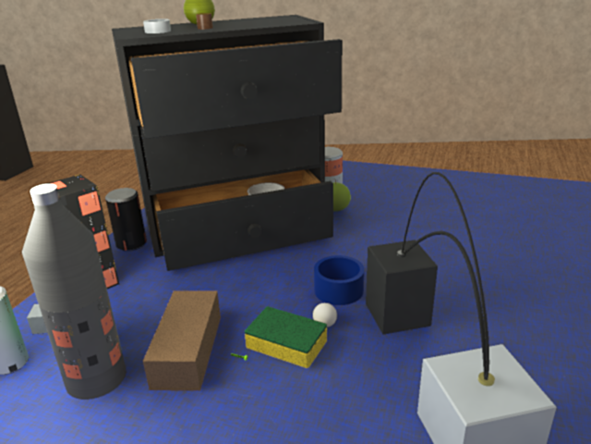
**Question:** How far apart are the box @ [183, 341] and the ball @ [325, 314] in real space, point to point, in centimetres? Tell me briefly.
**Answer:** Roughly 23.2 cm in a straight line.

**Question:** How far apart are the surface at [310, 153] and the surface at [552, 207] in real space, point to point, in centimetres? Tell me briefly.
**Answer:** Roughly 60.2 cm in a straight line.

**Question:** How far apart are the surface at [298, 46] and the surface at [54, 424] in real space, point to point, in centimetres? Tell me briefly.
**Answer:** Roughly 68.0 cm in a straight line.

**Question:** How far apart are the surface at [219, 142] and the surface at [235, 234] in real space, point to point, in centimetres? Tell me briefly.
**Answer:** Roughly 18.2 cm in a straight line.

